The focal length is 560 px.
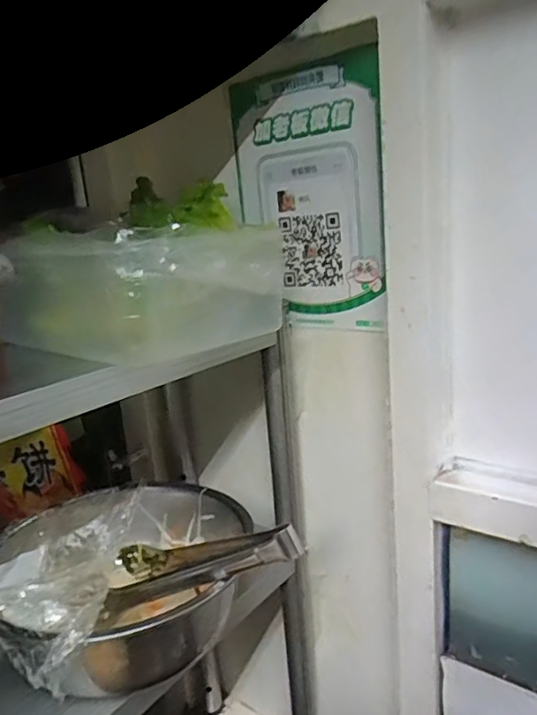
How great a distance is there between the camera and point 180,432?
0.709 metres

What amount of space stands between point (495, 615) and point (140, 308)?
0.418 m

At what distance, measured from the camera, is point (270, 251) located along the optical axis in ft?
1.610

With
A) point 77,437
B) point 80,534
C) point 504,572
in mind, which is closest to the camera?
point 504,572

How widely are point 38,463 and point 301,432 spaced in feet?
2.512

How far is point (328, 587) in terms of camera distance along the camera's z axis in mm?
644

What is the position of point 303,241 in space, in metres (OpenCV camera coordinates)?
(0.036, -0.119, 0.574)

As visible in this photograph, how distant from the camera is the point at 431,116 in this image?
0.441m

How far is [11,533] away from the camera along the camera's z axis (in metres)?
0.516

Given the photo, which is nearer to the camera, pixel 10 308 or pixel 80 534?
pixel 10 308

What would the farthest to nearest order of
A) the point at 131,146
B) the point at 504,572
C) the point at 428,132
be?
the point at 131,146, the point at 504,572, the point at 428,132

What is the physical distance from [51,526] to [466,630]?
0.408 metres

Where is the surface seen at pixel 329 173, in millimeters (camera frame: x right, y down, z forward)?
(58, -178, 539)

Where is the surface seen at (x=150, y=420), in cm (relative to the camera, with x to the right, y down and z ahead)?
(-14.8, 7.9, 70.3)

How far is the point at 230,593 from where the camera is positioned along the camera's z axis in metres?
0.483

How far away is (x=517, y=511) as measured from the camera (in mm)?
452

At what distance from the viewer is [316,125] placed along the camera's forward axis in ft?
1.781

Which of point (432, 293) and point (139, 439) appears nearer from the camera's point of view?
point (432, 293)

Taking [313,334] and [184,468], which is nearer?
[313,334]

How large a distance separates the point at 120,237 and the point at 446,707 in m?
0.539

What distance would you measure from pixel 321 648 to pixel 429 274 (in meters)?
0.475

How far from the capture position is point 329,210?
548 mm

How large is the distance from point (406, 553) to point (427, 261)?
270mm
